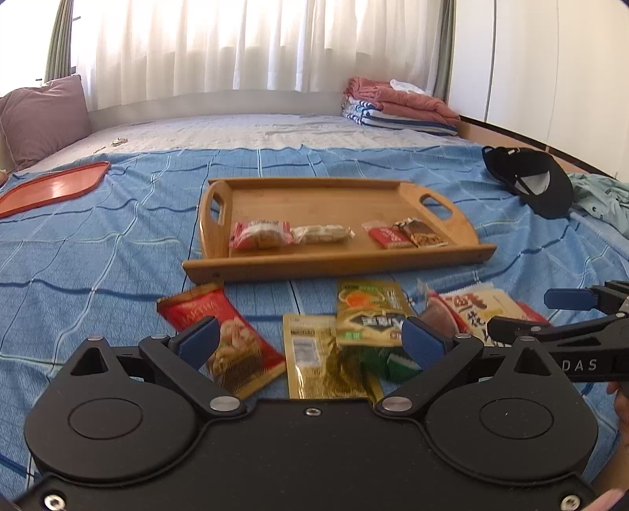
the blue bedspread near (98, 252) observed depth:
11.3 inches.
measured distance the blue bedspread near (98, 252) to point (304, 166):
16.8 inches.
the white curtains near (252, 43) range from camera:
49.7 inches.
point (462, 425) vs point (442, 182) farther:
Point (442, 182).
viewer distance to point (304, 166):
23.4 inches.
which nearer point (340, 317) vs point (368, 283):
Point (340, 317).
